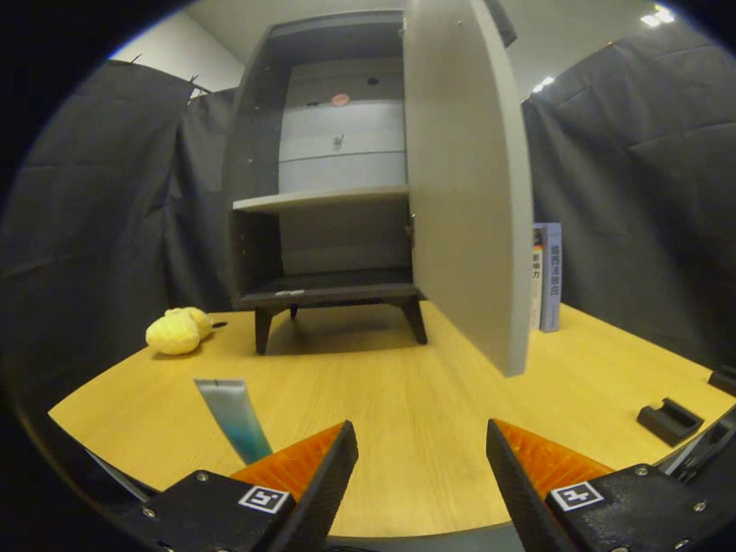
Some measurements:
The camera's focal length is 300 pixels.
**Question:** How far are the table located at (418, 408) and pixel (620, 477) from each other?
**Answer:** ~31.6 centimeters

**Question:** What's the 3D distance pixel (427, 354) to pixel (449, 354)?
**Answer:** Somewhere around 4.2 centimeters.

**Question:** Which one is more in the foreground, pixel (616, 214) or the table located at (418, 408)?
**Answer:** The nearer one is the table located at (418, 408).

